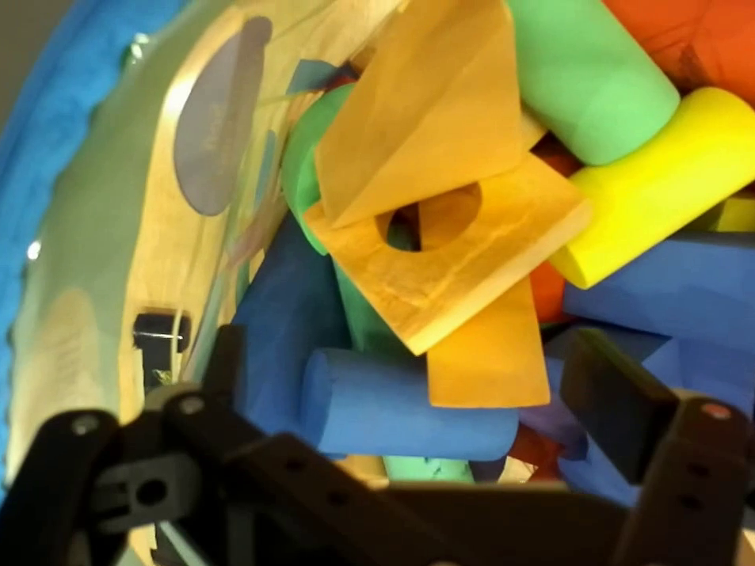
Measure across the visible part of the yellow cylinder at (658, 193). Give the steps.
Real span ≈ 3.3 cm
Edge pixels: (630, 154), (681, 226)
Span in the image = √((681 − 630)² + (226 − 154)²) = 88 px
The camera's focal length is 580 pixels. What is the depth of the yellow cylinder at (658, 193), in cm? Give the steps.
Depth = focal length × real span ÷ span in the image = 580 × 3.3 ÷ 88 = 21.8 cm
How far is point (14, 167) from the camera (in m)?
0.107
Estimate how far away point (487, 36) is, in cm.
16.4
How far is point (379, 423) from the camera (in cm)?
22.0
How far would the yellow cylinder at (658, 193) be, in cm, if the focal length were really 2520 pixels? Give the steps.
Depth = focal length × real span ÷ span in the image = 2520 × 3.3 ÷ 88 = 94.5 cm
